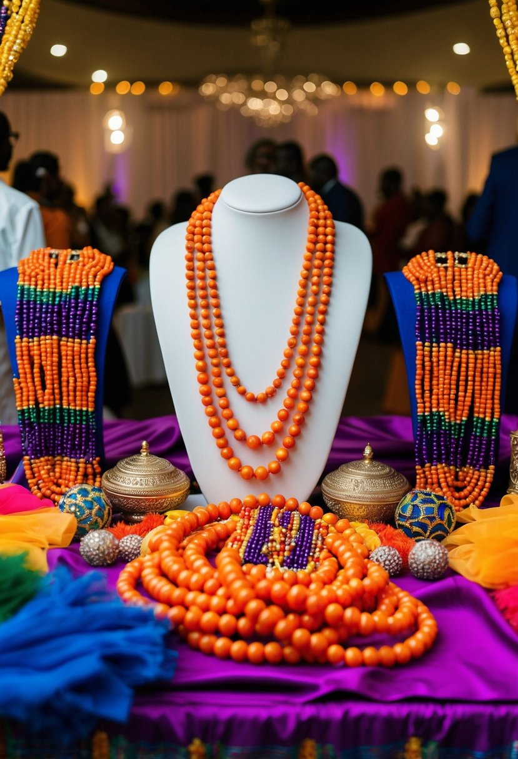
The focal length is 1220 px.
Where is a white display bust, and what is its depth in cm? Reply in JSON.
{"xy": [259, 331], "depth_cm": 143.5}
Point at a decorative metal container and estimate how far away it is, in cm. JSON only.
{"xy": [365, 489], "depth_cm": 136.8}
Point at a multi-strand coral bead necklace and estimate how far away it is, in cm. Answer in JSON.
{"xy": [277, 587], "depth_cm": 116.0}
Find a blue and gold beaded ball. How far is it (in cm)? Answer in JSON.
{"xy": [425, 515], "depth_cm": 133.1}
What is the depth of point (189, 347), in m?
1.43
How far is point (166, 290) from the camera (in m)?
1.44
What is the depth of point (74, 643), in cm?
108.3
